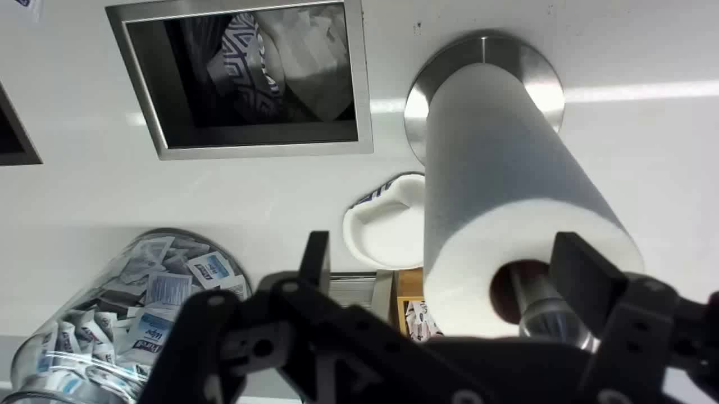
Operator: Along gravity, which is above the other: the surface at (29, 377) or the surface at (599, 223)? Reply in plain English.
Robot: Of the surface at (29, 377) and the surface at (599, 223), the surface at (599, 223) is higher.
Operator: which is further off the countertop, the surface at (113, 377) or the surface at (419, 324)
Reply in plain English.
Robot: The one that's higher is the surface at (113, 377).
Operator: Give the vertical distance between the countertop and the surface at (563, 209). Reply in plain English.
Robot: Measured up from the countertop, the surface at (563, 209) is at 28.9 cm.
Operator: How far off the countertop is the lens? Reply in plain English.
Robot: The lens's height over the countertop is 46.2 cm.
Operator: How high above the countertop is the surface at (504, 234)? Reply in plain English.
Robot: Relative to the countertop, the height of the surface at (504, 234) is 29.0 cm.
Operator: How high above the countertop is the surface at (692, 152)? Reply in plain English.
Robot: Measured up from the countertop, the surface at (692, 152) is at 0.0 cm.
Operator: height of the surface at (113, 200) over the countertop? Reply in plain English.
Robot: Relative to the countertop, the height of the surface at (113, 200) is 0.0 cm.
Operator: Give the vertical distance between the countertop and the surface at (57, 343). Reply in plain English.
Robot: The surface at (57, 343) is 19.9 cm above the countertop.
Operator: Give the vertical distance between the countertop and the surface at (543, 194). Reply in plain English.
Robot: The surface at (543, 194) is 28.4 cm above the countertop.
